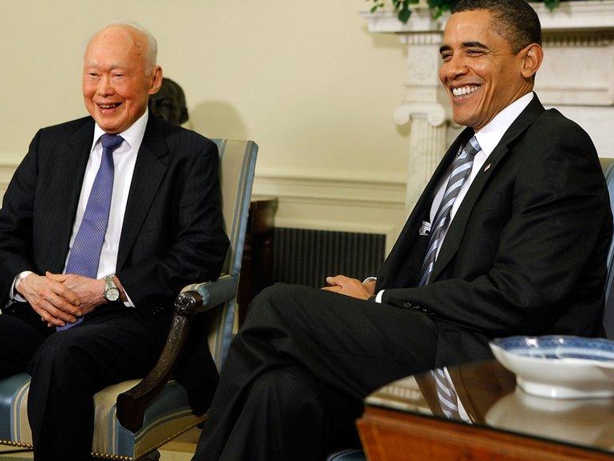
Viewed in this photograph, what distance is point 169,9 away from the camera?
441 cm

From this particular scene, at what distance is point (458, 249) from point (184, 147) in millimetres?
996

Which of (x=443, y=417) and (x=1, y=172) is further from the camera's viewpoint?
(x=1, y=172)

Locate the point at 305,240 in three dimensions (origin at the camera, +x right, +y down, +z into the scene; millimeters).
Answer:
(-6, 49, 4281)

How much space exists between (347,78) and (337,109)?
148 mm

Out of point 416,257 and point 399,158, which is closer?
point 416,257

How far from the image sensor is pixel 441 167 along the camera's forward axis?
2414 mm

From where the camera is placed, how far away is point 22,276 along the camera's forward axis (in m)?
2.56

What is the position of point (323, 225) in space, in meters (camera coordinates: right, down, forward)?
(0.08, -0.02, 4.27)

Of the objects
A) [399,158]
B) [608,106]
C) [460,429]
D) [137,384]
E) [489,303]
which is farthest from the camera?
[399,158]

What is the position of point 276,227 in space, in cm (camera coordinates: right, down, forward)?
(-14, -2, 433)

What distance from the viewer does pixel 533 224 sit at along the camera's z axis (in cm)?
195

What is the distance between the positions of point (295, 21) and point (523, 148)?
235 cm

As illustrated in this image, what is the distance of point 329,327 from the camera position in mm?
1902

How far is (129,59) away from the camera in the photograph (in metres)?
2.72

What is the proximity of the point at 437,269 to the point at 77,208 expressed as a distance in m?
1.14

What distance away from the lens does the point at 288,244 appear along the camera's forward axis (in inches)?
169

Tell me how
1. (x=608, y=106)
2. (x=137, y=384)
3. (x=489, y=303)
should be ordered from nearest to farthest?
(x=489, y=303)
(x=137, y=384)
(x=608, y=106)

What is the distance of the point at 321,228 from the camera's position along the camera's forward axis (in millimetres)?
4274

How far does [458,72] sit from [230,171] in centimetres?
82

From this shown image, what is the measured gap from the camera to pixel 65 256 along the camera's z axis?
2616 mm

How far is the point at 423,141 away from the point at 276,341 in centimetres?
199
